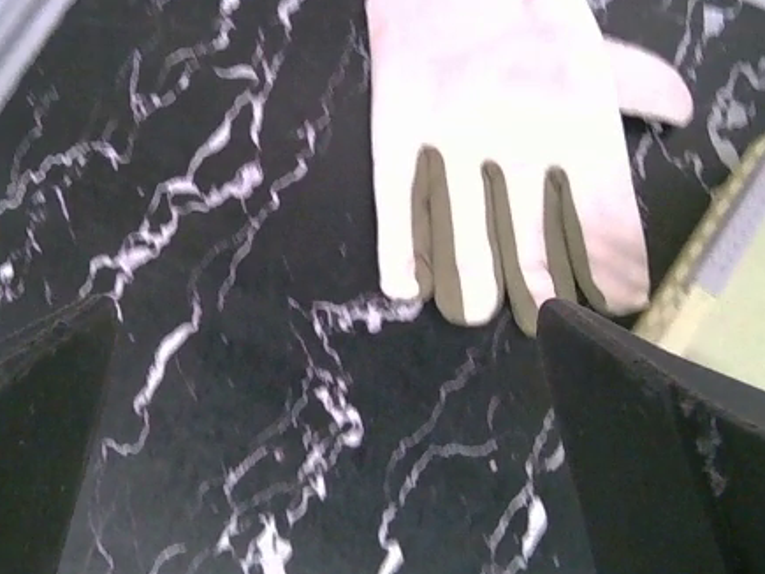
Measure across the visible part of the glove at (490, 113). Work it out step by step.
True size ≈ 18.4 cm
Endpoints: (371, 121), (691, 102)
Apparent size = √((691 - 371)² + (121 - 102)²) = 321 px
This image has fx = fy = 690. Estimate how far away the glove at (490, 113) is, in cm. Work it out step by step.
Depth = focal length × true size / apparent size = 690 × 18.4 / 321 = 39.6 cm
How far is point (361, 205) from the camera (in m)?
0.372
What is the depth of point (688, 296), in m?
0.289
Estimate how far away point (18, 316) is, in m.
0.346
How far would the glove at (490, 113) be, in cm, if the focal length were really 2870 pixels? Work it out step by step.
Depth = focal length × true size / apparent size = 2870 × 18.4 / 321 = 164.5 cm
